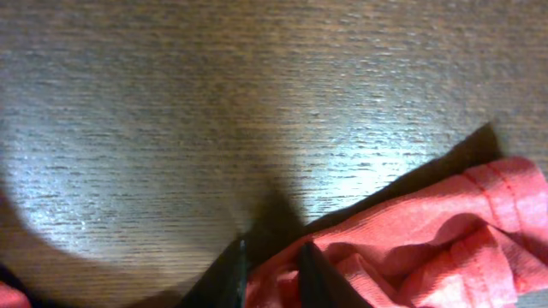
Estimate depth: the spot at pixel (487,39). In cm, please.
7 cm
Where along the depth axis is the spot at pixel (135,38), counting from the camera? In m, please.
0.07 m
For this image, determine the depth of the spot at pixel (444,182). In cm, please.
9 cm
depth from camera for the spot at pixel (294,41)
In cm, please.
7 cm
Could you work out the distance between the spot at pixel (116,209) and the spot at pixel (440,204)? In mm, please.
103 mm
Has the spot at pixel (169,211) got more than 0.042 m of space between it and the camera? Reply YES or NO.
YES
